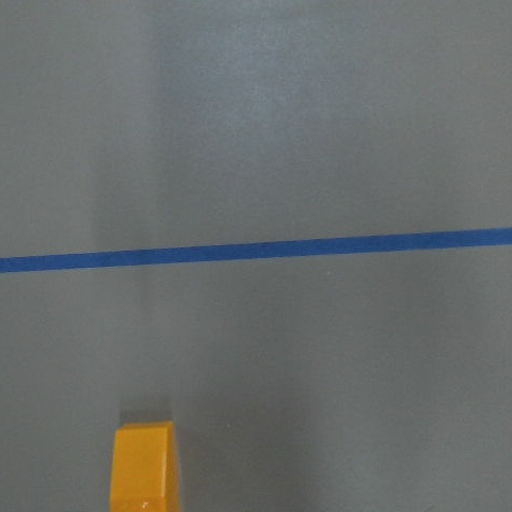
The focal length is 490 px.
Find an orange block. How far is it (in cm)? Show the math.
Pixel: (143, 464)
Edge pixels: (112, 466), (176, 466)
Span in the image = 176 - 112 = 64 px
Physical span ≈ 3.8 cm
Depth = focal length × physical span / span in the image = 490 × 3.8 / 64 = 29.1 cm
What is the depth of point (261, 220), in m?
0.31
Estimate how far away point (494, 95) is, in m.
0.30
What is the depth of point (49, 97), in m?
0.34
